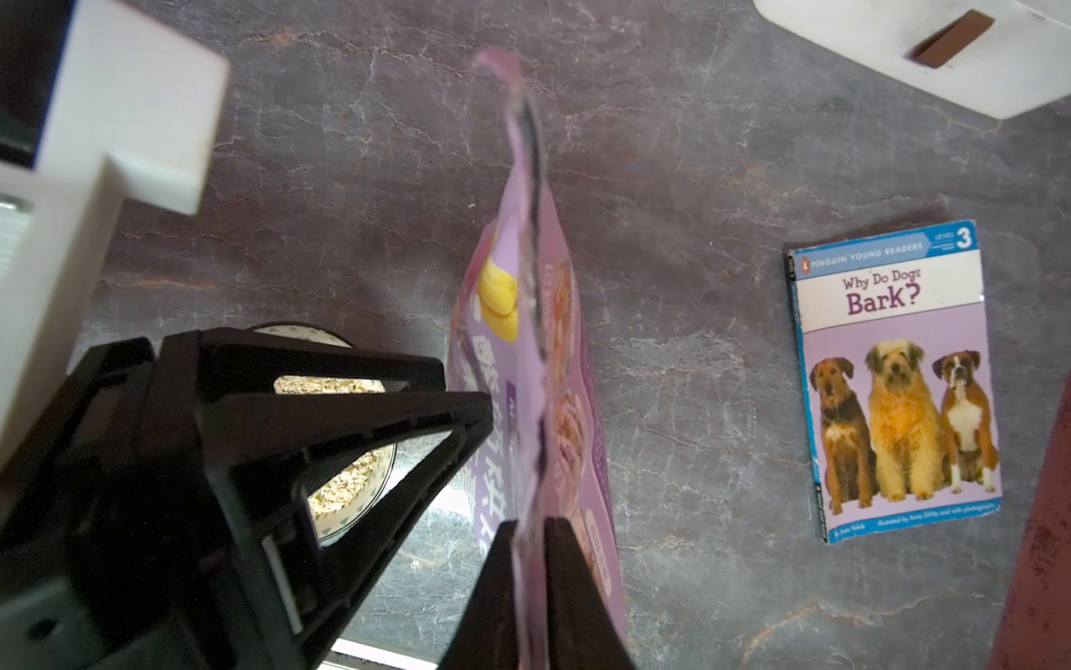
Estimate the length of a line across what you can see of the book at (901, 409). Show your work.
Physical size: about 22.8 cm
Opposite edges: (880, 235), (916, 525)
Size in the image = sqrt((916 - 880)^2 + (525 - 235)^2) = 292 px
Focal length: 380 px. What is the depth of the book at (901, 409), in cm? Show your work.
Depth = focal length * physical size / size in the image = 380 * 22.8 / 292 = 29.7 cm
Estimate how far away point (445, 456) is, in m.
0.12
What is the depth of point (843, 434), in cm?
31.2
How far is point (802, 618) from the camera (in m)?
0.32
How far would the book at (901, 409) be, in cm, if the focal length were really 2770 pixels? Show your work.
Depth = focal length * physical size / size in the image = 2770 * 22.8 / 292 = 216.3 cm
